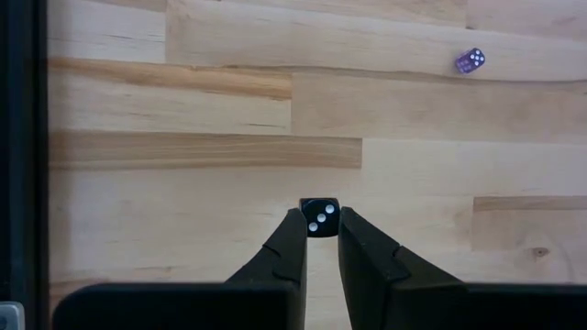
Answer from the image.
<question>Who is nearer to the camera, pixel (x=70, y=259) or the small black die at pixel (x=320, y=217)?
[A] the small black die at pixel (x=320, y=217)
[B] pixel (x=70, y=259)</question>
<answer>A</answer>
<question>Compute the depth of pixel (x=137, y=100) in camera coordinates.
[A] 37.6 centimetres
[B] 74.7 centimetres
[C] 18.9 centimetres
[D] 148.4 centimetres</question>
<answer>C</answer>
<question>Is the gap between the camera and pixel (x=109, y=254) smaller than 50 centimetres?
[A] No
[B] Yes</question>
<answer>B</answer>
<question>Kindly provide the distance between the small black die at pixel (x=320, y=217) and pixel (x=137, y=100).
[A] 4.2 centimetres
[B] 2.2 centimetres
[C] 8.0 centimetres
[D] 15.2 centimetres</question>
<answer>D</answer>
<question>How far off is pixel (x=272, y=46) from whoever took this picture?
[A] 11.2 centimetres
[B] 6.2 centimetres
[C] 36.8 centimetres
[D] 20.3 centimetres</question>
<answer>D</answer>
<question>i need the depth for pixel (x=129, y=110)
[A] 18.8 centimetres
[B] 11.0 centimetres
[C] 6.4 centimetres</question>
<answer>A</answer>
